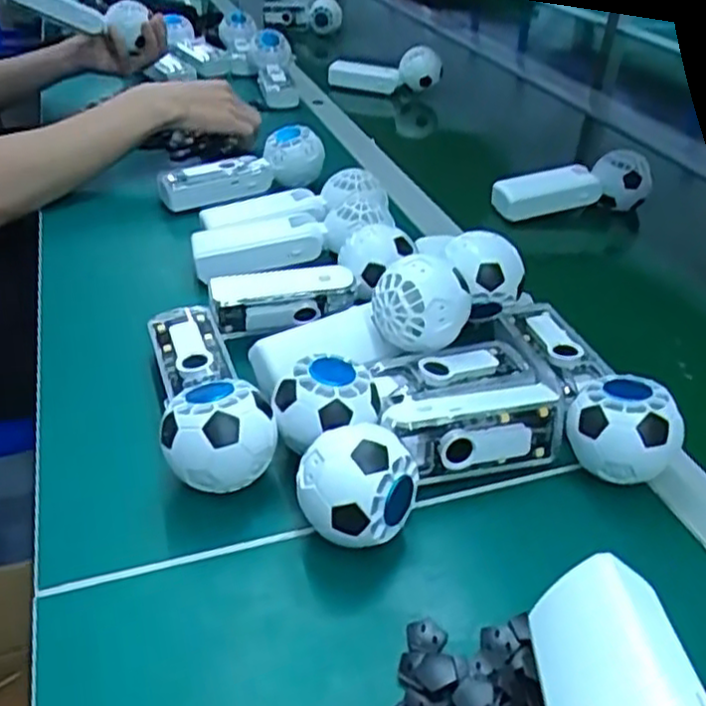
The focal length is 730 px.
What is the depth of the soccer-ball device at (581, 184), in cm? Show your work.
Edge pixels: (491, 194), (652, 177)
True span ≈ 17.1 cm
Span in pixels = √((652 - 491)² + (194 - 177)²) = 162 px
Depth = focal length × true span / span in pixels = 730 × 17.1 / 162 = 77.1 cm
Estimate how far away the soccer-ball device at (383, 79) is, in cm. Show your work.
Edge pixels: (329, 84), (442, 64)
True span ≈ 17.6 cm
Span in pixels = √((442 - 329)² + (84 - 64)²) = 115 px
Depth = focal length × true span / span in pixels = 730 × 17.6 / 115 = 111.7 cm
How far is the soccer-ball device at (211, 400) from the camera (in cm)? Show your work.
Edge pixels: (202, 305), (222, 494)
True span ≈ 11.8 cm
Span in pixels = √((222 - 202)² + (494 - 305)²) = 190 px
Depth = focal length × true span / span in pixels = 730 × 11.8 / 190 = 45.3 cm
